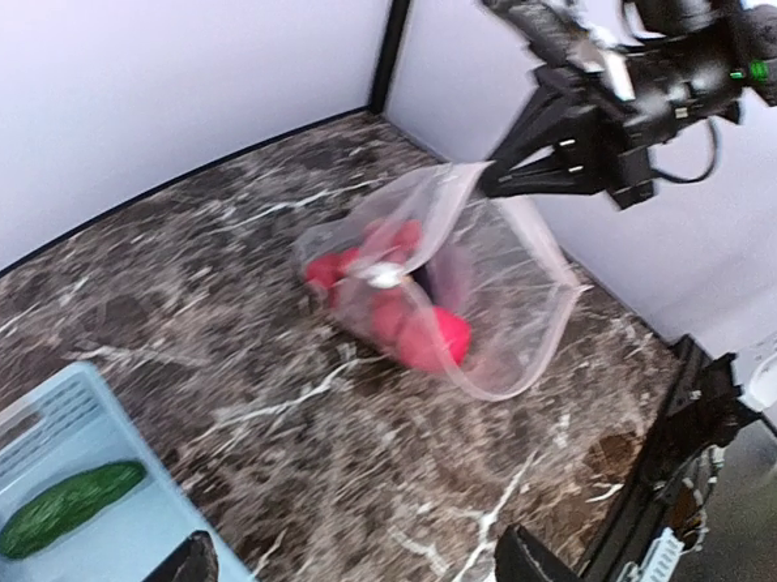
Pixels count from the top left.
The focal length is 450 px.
Prompt: Moving sideways at a steady speed, the cucumber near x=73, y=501 would exit the picture slowest by heading which way, right or left?
a. right
b. left
Response: a. right

Prompt: Which way should the light blue basket near x=67, y=427 slide to reach the farther side edge of the photo, right or left?
a. right
b. left
Response: a. right

Prompt: If the goal is to get the cucumber farther from the photo's vertical midline, should I tap its left or right side?
a. left
b. right
Response: b. right

